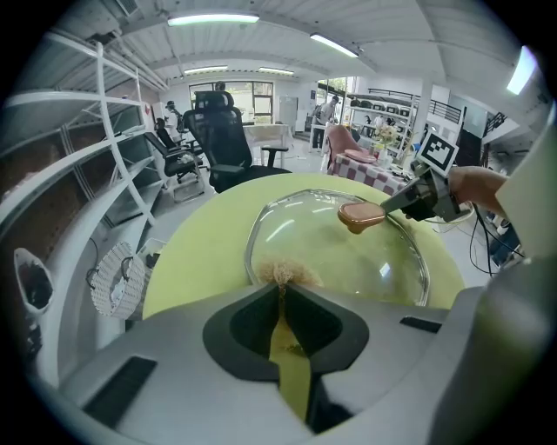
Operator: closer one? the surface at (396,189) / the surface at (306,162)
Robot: The surface at (396,189).
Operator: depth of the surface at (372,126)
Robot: 2.96 meters.
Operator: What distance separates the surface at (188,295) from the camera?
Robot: 0.13 meters.
